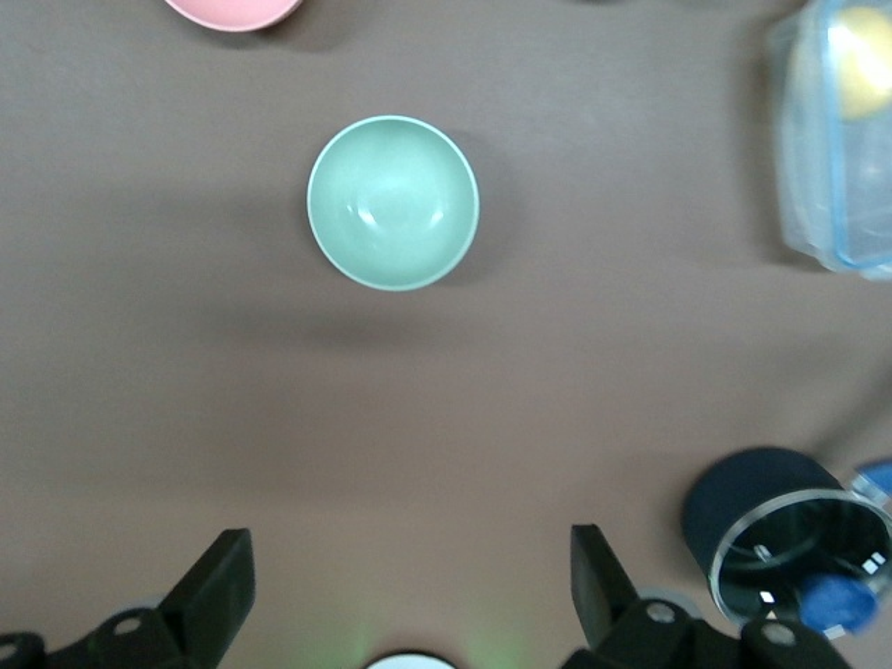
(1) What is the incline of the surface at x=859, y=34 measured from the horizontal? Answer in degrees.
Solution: 14
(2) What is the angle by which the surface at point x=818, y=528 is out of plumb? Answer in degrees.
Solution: 59
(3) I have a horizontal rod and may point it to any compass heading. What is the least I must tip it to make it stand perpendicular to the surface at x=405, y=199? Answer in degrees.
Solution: 88
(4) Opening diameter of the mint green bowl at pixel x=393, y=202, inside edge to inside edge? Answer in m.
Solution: 0.12
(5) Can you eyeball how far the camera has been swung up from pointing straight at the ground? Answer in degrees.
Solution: 19
